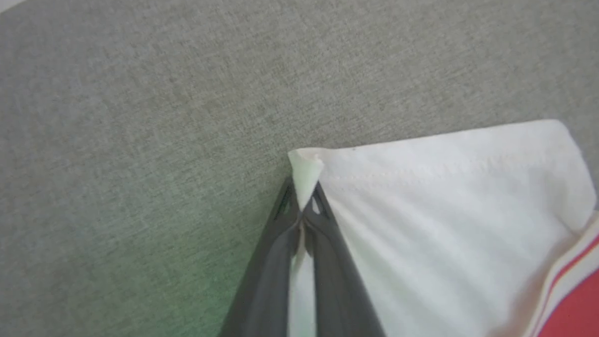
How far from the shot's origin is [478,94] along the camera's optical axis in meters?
0.092

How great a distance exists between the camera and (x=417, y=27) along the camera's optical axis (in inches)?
3.59

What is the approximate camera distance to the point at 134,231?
83mm

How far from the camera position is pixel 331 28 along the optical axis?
3.50 inches

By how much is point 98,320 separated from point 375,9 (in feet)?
0.497

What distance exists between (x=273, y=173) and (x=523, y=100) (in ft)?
0.333

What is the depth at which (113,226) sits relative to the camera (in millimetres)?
82

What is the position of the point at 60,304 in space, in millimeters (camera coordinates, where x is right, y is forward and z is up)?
(-85, 81, -48)

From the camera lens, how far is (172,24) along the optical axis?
8.5 cm

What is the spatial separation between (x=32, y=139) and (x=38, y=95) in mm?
16

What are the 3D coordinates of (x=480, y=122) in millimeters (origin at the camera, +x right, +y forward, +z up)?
(68, 92, 17)

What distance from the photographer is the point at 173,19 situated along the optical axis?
86 millimetres

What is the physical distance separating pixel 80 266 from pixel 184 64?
80 mm

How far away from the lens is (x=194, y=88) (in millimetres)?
85

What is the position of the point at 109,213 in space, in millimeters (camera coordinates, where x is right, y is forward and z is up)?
(-66, 82, -16)

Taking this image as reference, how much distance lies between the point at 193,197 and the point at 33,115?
6.6 centimetres

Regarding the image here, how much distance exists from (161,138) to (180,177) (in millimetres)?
15

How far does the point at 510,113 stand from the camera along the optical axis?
94 millimetres
